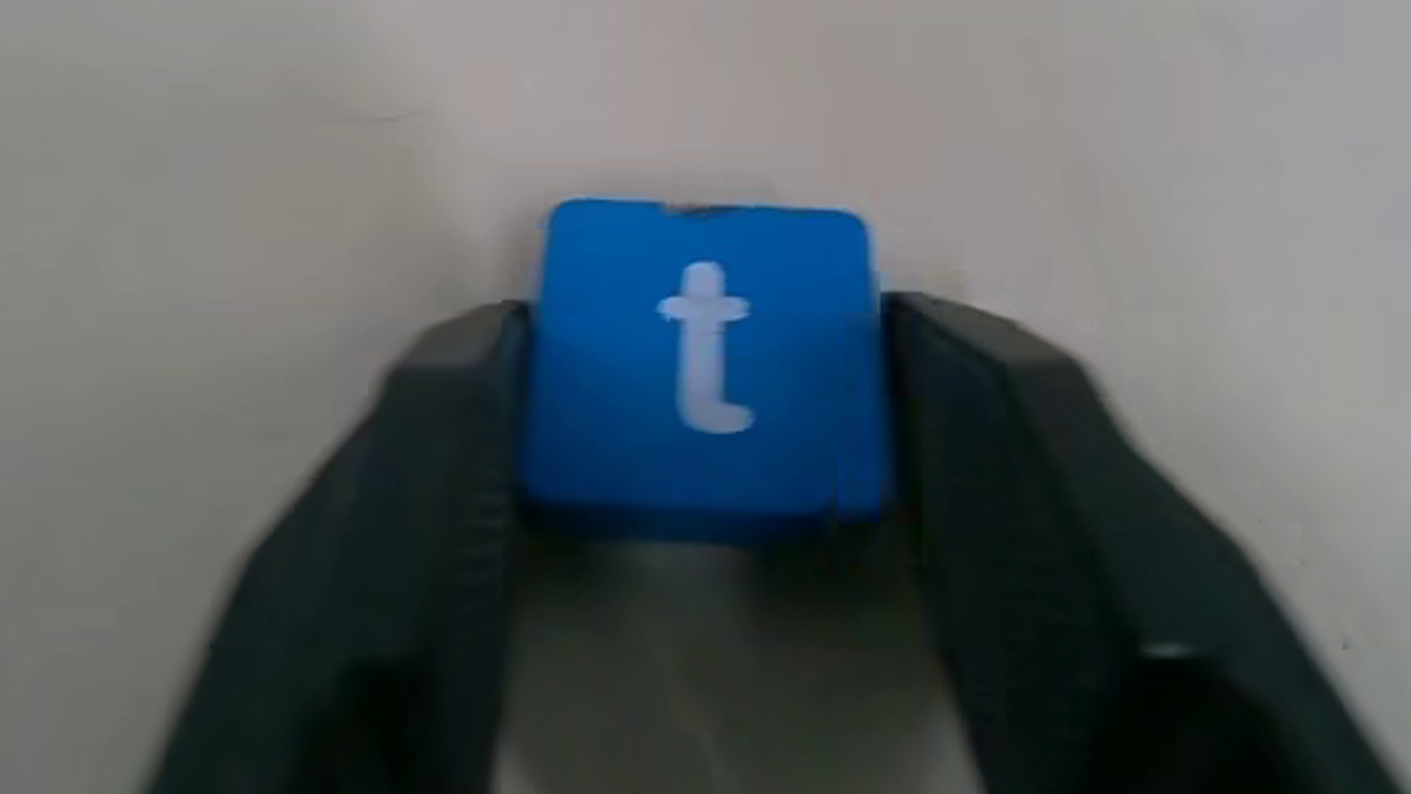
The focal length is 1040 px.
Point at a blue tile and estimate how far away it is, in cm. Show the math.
Position in the image: (702, 358)
Edge pixels: (530, 365), (882, 380)
Size in pixels = √((882 − 530)² + (380 − 365)²) = 352 px
Physical size ≈ 3.2 cm
Distance = focal length × physical size ÷ size in pixels = 1040 × 3.2 ÷ 352 = 9.5 cm
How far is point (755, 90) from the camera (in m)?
0.13
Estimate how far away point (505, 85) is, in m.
0.13
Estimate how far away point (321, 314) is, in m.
0.11
